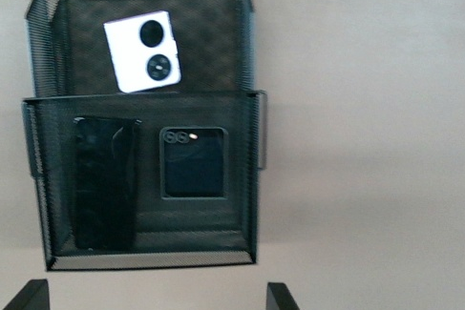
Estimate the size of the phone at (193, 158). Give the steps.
Real size ≈ 8.1 cm
Edges: (193, 127), (193, 198)
Apparent size = 198 - 127 = 71 px
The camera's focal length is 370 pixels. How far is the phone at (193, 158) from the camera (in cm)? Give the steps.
Depth = focal length × real size / apparent size = 370 × 8.1 / 71 = 42.2 cm
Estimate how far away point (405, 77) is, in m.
0.53
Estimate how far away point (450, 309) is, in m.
0.61
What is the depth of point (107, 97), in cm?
38.9
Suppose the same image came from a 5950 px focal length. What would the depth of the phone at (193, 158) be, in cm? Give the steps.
Depth = focal length × real size / apparent size = 5950 × 8.1 / 71 = 678.8 cm
